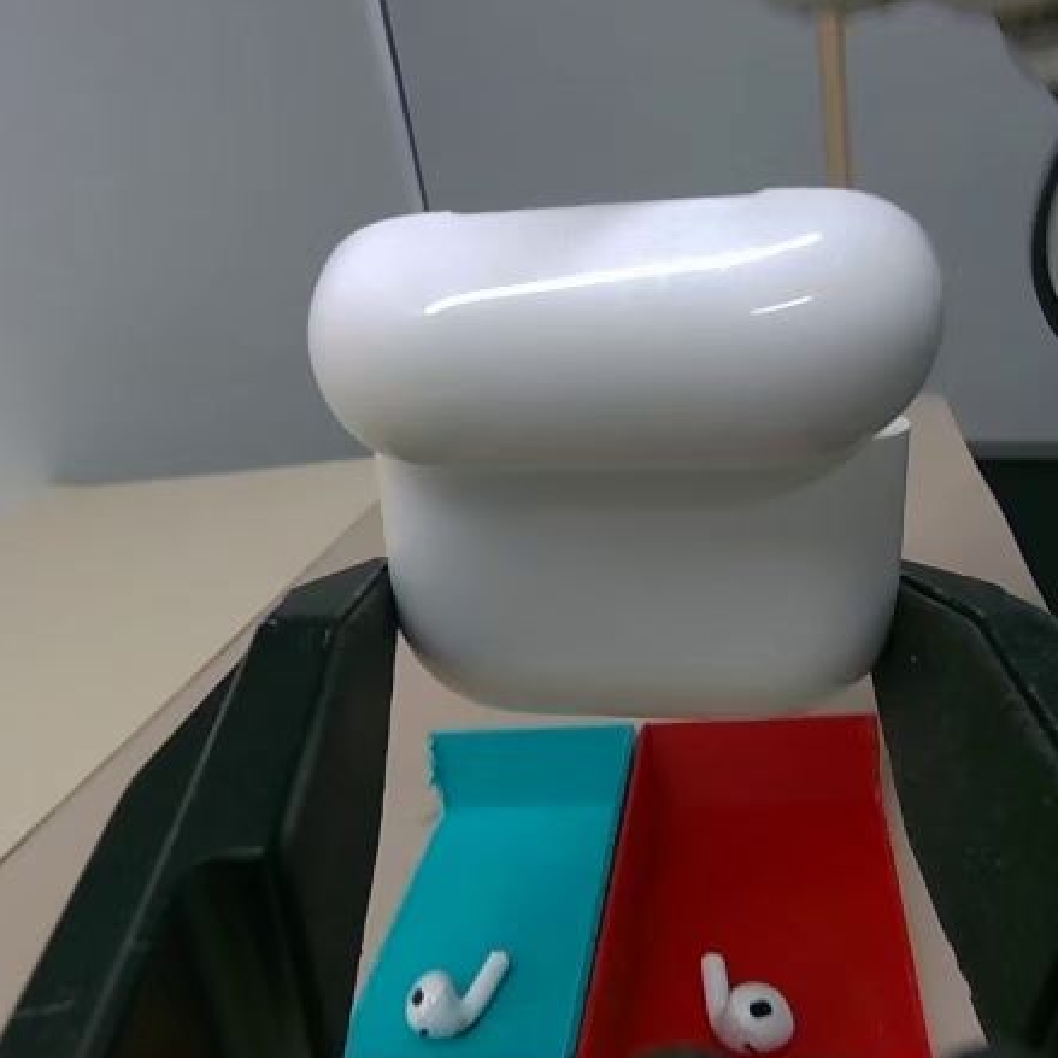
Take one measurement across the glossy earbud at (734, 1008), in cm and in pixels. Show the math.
Actual size ≈ 2.2 cm
Edge pixels: (703, 990), (786, 1039)
Size in pixels = √((786 - 703)² + (1039 - 990)²) = 96 px
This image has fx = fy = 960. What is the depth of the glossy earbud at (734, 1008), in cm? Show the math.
Depth = focal length × actual size / size in pixels = 960 × 2.2 / 96 = 22.0 cm
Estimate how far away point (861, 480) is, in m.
0.08
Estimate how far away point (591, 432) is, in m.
0.07
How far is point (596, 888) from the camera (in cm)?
27.6
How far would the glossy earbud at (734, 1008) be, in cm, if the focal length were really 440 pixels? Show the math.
Depth = focal length × actual size / size in pixels = 440 × 2.2 / 96 = 10.1 cm
